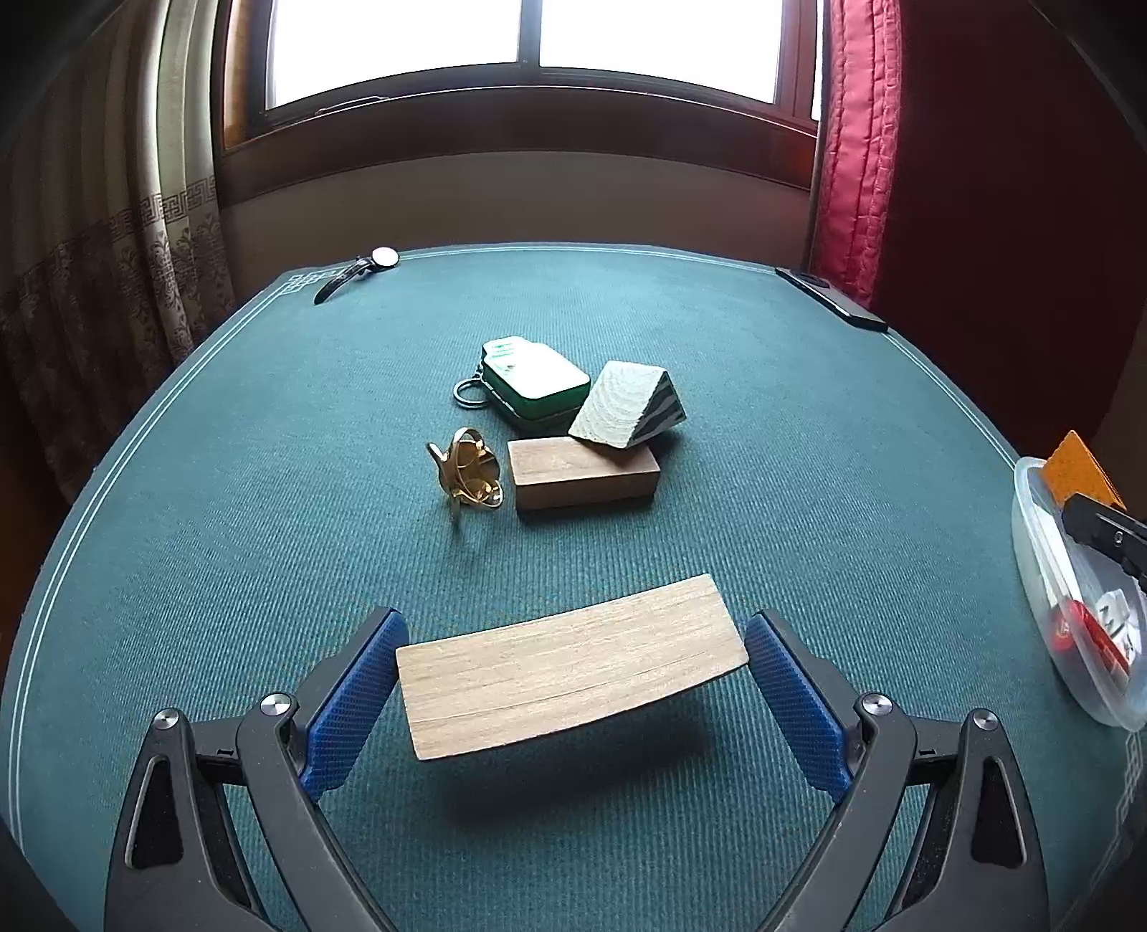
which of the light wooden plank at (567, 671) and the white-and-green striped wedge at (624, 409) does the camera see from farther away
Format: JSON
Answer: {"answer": "white-and-green striped wedge"}
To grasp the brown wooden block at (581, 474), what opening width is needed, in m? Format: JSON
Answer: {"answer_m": 0.026}
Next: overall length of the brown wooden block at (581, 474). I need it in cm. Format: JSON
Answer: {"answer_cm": 6.0}
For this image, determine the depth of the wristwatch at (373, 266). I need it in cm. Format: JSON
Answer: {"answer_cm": 40.0}
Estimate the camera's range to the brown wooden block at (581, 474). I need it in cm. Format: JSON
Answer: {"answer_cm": 17.3}
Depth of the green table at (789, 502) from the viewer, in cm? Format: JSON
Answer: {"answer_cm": 18.9}
